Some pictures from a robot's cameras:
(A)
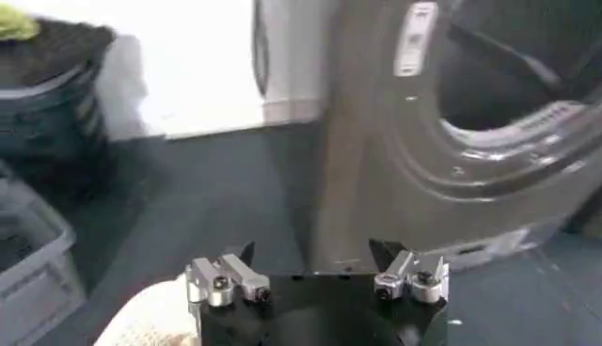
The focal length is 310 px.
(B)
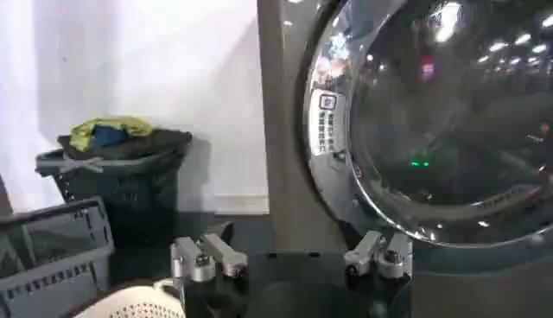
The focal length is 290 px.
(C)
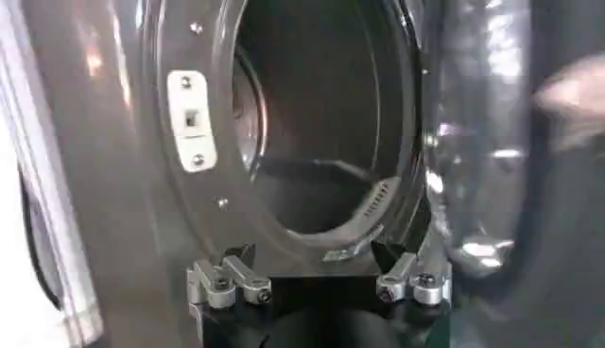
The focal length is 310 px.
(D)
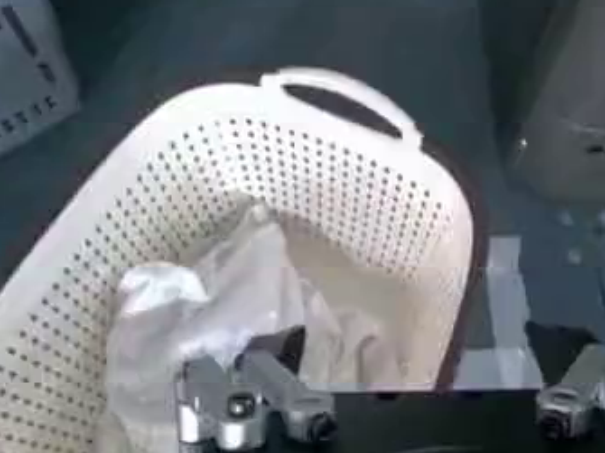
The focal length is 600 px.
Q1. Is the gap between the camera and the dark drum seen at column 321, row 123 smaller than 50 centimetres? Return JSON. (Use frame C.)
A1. {"value": false}

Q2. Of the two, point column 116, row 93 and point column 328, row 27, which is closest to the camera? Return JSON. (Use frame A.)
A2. {"value": "point column 328, row 27"}

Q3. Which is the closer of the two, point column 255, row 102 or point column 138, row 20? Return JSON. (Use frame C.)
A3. {"value": "point column 138, row 20"}

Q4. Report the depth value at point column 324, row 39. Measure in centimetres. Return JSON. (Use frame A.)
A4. {"value_cm": 33.9}

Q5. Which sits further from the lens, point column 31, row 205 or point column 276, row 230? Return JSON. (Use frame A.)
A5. {"value": "point column 276, row 230"}

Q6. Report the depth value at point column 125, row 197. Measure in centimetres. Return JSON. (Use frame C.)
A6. {"value_cm": 23.4}

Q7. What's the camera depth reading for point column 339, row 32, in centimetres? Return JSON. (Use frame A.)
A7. {"value_cm": 32.9}

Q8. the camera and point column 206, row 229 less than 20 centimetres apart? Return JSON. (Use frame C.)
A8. {"value": false}

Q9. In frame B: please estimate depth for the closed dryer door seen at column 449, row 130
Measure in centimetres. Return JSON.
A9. {"value_cm": 50.4}

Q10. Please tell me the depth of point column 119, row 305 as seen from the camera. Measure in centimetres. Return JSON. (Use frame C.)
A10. {"value_cm": 24.1}

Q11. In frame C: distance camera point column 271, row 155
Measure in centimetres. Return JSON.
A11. {"value_cm": 104.6}

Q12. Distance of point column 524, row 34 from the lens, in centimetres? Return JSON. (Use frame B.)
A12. {"value_cm": 44.3}

